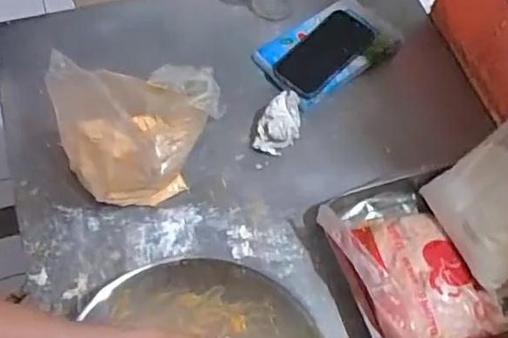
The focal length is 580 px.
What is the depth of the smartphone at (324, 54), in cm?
82.1
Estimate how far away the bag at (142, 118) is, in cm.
64.4
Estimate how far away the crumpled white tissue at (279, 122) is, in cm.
76.3
